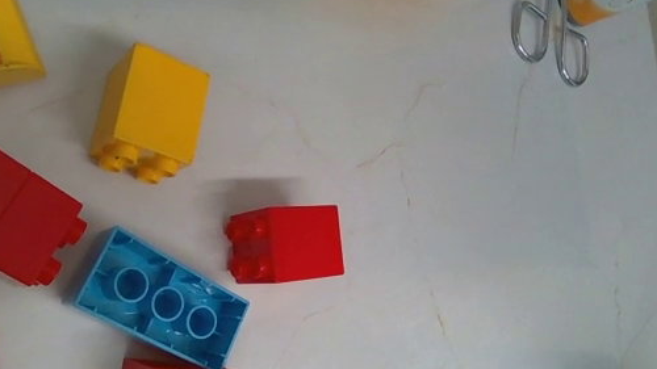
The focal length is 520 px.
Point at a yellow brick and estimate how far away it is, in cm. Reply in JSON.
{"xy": [146, 133], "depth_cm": 18.6}
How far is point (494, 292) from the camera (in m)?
0.345
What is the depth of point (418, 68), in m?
0.326
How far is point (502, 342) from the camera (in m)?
0.345
